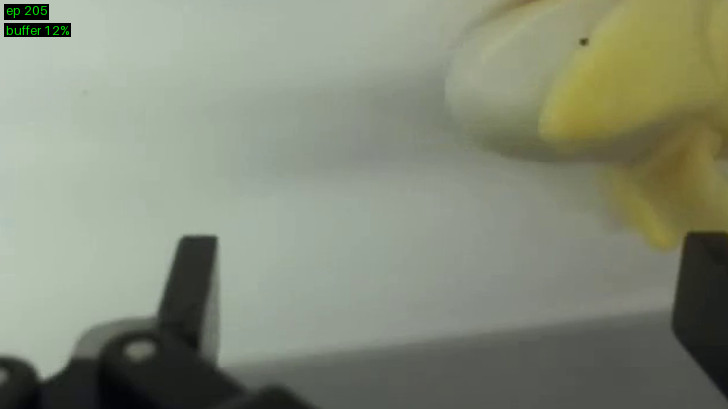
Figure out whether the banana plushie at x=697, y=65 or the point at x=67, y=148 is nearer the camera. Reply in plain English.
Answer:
The banana plushie at x=697, y=65 is nearer.
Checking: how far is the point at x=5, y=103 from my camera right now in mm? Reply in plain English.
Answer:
238 millimeters or so.
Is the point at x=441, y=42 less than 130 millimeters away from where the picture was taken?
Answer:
no
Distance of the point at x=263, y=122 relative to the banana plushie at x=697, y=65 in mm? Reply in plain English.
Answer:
~118 millimeters
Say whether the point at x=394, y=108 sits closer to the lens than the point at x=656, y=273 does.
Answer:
yes
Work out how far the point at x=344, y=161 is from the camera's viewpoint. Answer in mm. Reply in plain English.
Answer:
About 265 millimeters from the camera.
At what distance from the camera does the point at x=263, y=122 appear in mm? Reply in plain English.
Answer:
The camera is 255 millimeters from the point at x=263, y=122.
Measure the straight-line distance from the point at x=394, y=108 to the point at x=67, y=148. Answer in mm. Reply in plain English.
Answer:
Close to 99 millimeters.
